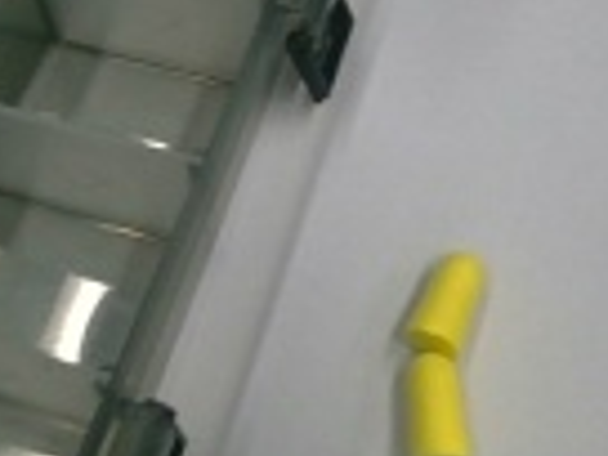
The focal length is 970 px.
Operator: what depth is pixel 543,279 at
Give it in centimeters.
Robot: 23.7 cm
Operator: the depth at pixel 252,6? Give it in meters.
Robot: 0.224 m
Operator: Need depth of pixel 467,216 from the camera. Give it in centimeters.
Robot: 24.3 cm
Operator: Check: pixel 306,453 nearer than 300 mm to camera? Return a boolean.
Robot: true
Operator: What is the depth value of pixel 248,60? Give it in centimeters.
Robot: 21.1 cm
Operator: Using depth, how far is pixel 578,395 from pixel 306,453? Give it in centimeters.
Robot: 6.0 cm
